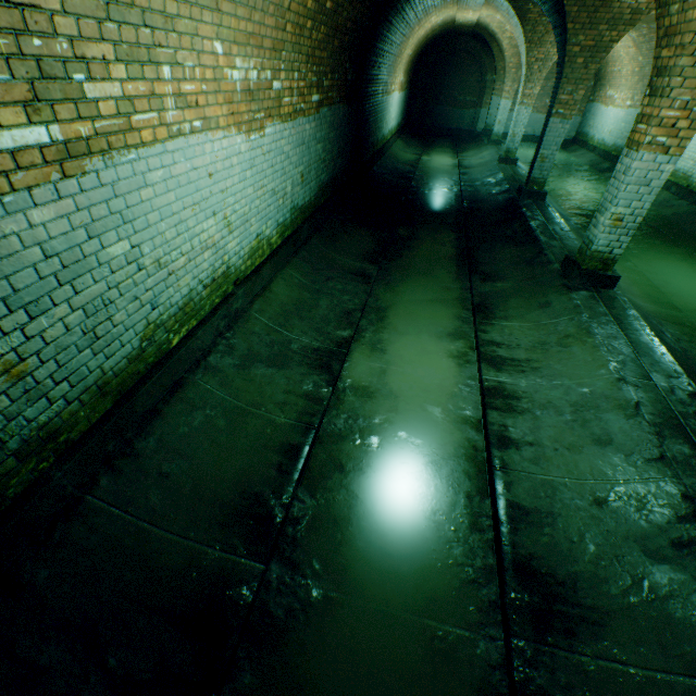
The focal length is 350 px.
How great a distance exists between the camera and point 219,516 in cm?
265

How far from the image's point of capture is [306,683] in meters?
2.07

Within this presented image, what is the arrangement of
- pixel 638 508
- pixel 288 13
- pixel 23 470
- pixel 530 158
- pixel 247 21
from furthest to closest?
pixel 530 158
pixel 288 13
pixel 247 21
pixel 638 508
pixel 23 470

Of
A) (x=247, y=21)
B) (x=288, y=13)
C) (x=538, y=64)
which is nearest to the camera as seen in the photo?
(x=247, y=21)

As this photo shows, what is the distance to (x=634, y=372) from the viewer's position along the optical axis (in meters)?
3.78

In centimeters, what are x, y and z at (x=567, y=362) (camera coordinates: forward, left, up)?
(414, -261, -17)

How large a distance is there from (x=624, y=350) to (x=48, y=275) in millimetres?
5443

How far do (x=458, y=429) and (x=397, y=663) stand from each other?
2.04 metres

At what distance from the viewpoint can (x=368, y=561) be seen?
2607 mm

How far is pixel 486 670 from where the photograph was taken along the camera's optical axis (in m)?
2.16

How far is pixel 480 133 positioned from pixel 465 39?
177 inches

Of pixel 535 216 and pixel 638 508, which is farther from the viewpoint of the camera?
pixel 535 216

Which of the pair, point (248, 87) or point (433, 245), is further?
point (433, 245)

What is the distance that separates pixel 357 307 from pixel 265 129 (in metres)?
2.54

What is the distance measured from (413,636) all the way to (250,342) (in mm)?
3059

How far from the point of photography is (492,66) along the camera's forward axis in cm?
1883

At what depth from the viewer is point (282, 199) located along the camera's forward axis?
5184mm

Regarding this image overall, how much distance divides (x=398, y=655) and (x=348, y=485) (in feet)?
3.88

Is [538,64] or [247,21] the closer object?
[247,21]

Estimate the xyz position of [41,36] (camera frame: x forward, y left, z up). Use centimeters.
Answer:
(175, 154, 157)

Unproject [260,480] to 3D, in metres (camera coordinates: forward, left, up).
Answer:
(2.92, 0.74, -1.11)

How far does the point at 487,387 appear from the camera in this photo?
3.98 m

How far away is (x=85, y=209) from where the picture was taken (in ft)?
7.21
